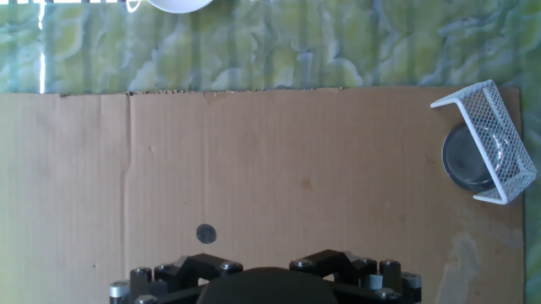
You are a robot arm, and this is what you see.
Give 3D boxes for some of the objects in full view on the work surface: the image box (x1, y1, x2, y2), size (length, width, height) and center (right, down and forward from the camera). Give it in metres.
- white wire mesh basket: [430, 80, 537, 204]; [0.119, 0.074, 0.063]; [0.214, -0.013, 0.388] m

